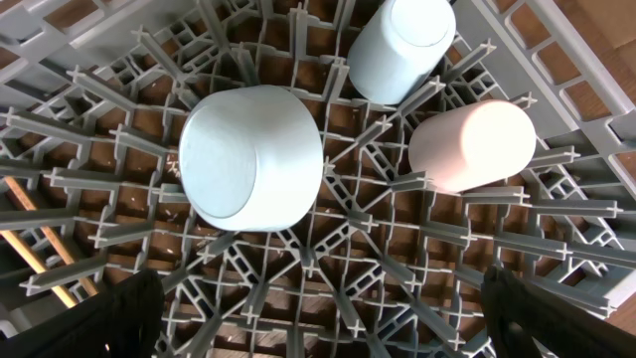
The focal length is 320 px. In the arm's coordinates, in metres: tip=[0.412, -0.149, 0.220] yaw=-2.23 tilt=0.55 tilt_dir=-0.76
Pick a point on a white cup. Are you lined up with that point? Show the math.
White cup: at (250, 145)
Spot straight below the gripper: (301, 240)
Offset right in the image: about -0.035 m
Offset up in the image: about 0.068 m
Image right, in the arm's axes = (cos(yaw), sin(yaw)) = (cos(-2.23), sin(-2.23)) = (-0.612, -0.790)
Image up, in the arm's axes = (-sin(yaw), cos(yaw)) = (0.790, -0.612)
Move = offset right * image right + offset up * image up = -0.035 * (-0.612, -0.790) + 0.068 * (0.790, -0.612) = (0.075, -0.014) m
Target = tip + move = (0.412, -0.149) + (0.075, -0.014) = (0.487, -0.163) m
Length of the move = sqrt(0.075^2 + (-0.014)^2) = 0.076 m
Lined up (within 0.02 m)? 0.076 >= 0.02, so no
